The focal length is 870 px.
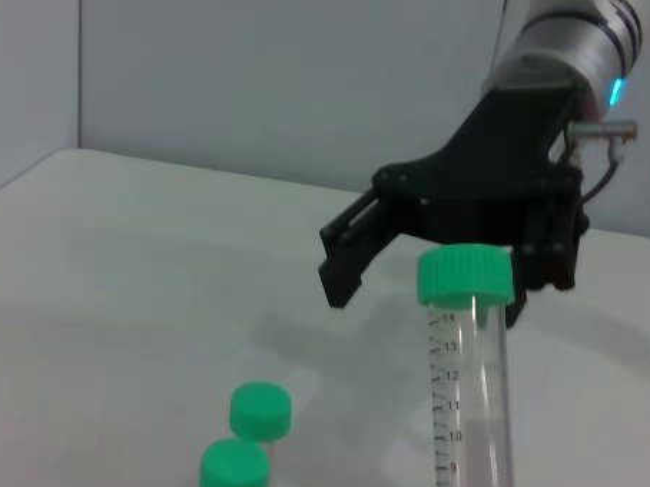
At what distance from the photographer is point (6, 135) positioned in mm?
703

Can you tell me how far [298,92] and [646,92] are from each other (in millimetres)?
301

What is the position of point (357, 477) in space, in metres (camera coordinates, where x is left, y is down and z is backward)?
(-0.016, 0.119, -0.446)

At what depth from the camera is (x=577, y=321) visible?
2.130ft

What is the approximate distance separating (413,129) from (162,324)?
0.352m

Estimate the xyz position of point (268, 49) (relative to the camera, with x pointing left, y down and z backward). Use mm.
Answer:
(51, -176, -792)

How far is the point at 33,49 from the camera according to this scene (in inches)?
28.22

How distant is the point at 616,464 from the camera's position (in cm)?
49.2

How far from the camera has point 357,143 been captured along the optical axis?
82.1 cm

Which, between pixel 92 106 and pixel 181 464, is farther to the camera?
pixel 92 106

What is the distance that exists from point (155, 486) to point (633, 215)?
0.567 meters

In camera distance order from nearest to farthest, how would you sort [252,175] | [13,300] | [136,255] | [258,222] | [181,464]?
[181,464], [13,300], [136,255], [258,222], [252,175]

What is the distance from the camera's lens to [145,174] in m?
0.800

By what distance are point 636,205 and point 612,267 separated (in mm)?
98

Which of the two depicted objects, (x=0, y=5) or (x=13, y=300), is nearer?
(x=13, y=300)

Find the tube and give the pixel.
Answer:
[470,436]

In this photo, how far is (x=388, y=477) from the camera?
450 mm

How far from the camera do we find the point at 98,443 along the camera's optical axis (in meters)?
0.439
